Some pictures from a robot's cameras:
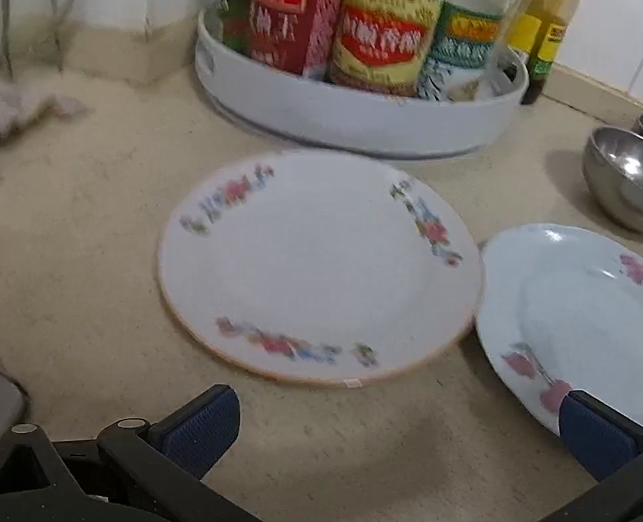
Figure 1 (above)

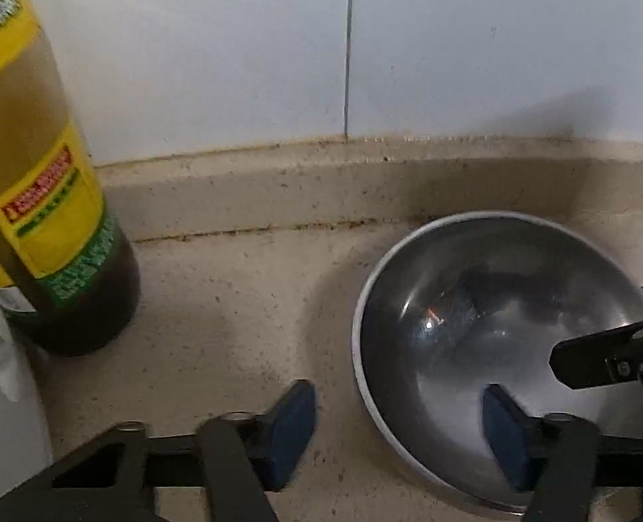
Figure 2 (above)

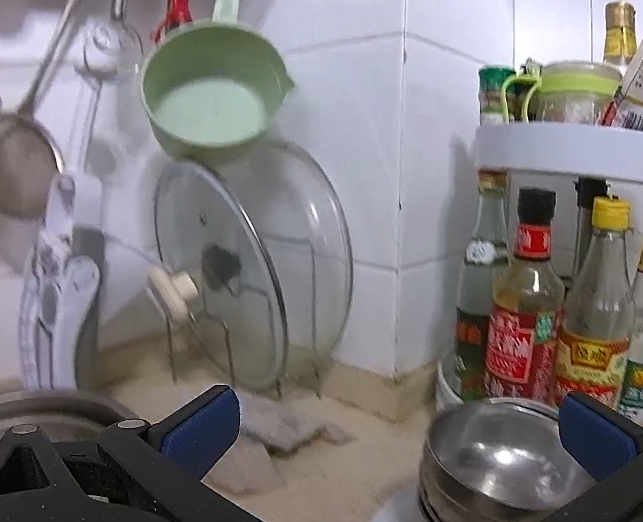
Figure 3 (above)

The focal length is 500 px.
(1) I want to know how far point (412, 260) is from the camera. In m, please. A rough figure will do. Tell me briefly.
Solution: 0.56 meters or so.
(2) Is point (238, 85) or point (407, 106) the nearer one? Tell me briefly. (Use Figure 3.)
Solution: Point (407, 106) is closer to the camera.
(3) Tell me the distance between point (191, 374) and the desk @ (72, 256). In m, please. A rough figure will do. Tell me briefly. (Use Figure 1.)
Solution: That's roughly 0.11 meters.
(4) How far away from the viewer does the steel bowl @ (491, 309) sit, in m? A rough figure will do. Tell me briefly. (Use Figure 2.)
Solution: 0.19 meters, roughly.
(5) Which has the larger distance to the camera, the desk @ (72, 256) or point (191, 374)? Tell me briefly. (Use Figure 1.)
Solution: It would be the desk @ (72, 256).
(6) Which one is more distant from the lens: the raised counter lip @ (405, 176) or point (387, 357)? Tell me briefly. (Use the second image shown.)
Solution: the raised counter lip @ (405, 176)
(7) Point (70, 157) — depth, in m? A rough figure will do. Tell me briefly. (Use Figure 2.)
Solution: 0.16 meters, roughly.
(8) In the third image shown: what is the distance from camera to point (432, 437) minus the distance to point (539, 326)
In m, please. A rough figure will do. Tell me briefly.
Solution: Estimated -0.11 meters.
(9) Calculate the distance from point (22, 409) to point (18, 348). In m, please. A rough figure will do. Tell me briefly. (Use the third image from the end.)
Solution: It's about 0.04 meters.
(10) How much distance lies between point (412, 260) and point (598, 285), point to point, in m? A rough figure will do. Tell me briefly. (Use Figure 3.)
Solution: roughly 0.22 meters
